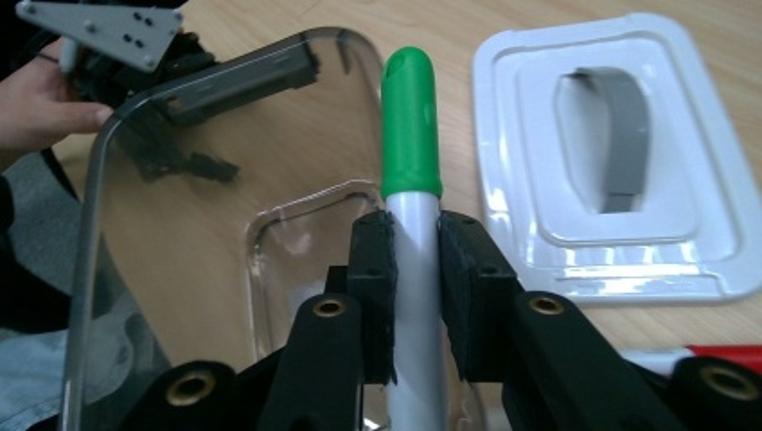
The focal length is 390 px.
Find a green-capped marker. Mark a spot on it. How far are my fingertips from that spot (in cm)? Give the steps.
Where the fingertips would meet: pixel (411, 238), depth ≈ 11.2 cm
Green-capped marker: pixel (410, 135), depth ≈ 11.4 cm
Forward = object depth − fingertip depth = 11.4 − 11.2 = 0.2 cm
Right of the fingertips ≈ 0.0 cm
Down from the fingertips ≈ -3.0 cm
Total distance = √(forward² + right² + down²) = √(0.2² + 0.0² + (-3.0)²) = 3.0 cm
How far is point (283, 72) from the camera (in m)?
0.228
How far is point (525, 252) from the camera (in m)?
0.261
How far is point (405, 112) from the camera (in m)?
0.119
